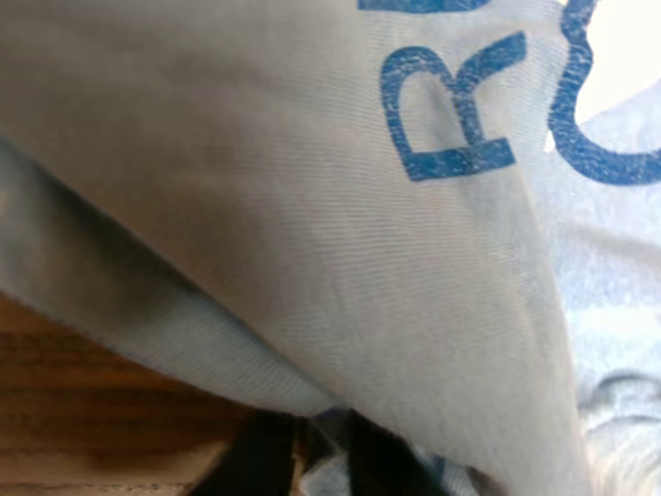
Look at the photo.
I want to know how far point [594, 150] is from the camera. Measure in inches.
Close to 4.1 in.
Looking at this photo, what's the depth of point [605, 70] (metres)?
Point [605, 70] sits about 0.098 m away.
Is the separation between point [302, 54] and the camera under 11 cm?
Yes
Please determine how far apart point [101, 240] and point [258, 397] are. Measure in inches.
My estimate is 1.6 in.
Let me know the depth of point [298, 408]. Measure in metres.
Somewhere near 0.089 m.
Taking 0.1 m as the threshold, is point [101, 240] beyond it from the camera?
No
